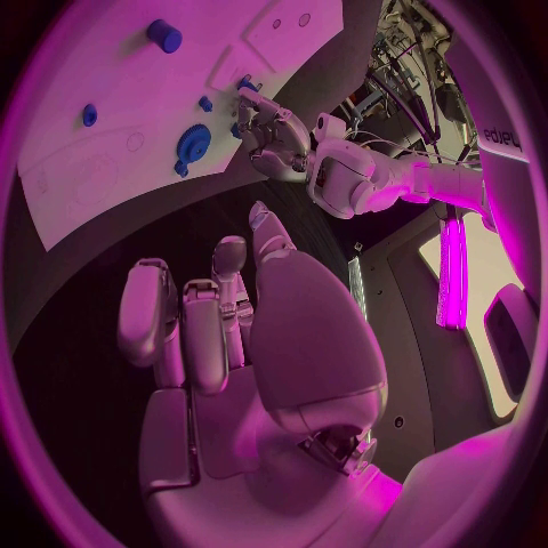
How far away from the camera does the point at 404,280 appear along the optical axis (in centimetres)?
150.6

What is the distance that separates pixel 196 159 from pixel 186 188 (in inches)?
4.27

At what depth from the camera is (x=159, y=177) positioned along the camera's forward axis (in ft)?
0.649

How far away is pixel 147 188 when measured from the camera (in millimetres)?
193

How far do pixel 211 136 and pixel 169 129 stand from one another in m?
0.094

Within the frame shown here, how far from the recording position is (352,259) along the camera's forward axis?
2618 millimetres

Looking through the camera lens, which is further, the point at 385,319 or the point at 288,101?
the point at 385,319

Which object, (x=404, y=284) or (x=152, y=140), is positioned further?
(x=404, y=284)

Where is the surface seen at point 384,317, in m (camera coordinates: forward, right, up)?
(1.413, 1.279, -0.395)

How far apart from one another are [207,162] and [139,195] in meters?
0.148

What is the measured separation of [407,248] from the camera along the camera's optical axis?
1.817 metres

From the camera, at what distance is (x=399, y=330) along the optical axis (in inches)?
46.60

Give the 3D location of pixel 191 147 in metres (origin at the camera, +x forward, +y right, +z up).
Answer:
(0.188, -0.120, 0.155)

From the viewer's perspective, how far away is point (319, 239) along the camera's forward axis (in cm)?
201.7

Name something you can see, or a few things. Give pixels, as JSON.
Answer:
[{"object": "board", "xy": [113, 160]}]

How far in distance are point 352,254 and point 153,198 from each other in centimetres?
292.8

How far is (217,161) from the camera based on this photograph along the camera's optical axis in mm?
304

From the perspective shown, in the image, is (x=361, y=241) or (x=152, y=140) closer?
(x=152, y=140)
